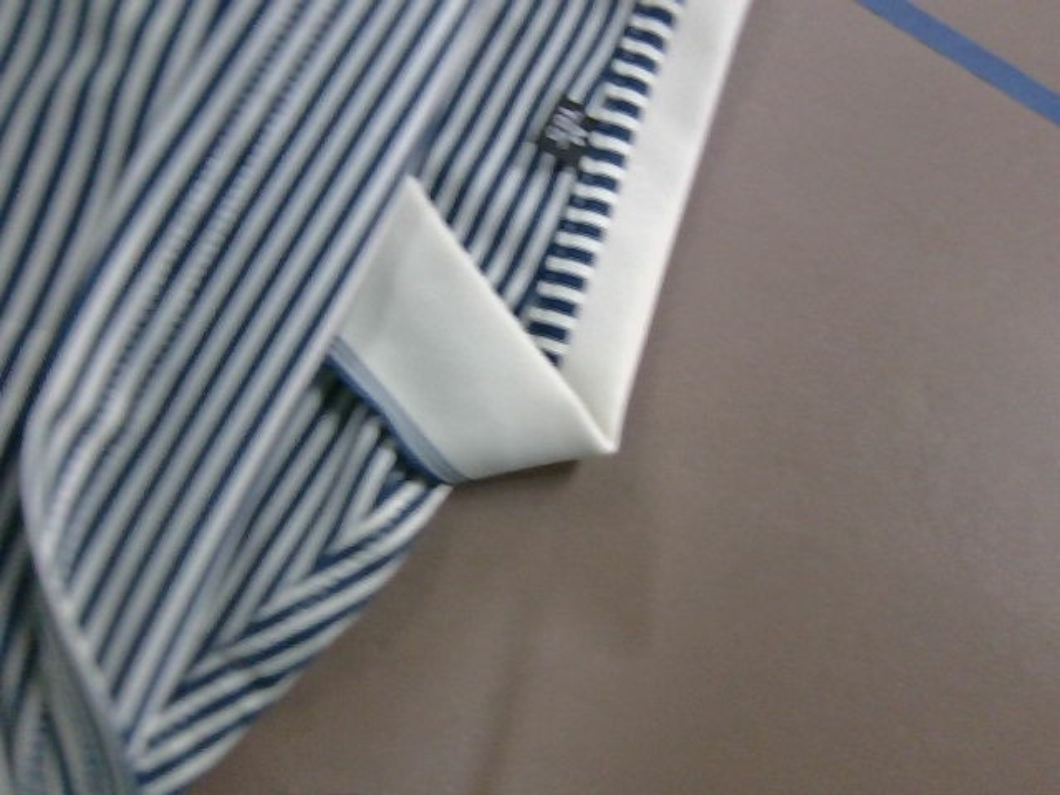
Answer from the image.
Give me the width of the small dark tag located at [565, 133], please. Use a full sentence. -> The real-world width of the small dark tag located at [565, 133] is close to 1.1 cm.
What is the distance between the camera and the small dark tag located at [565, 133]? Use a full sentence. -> The image puts the small dark tag located at [565, 133] at a depth of 19.0 cm.
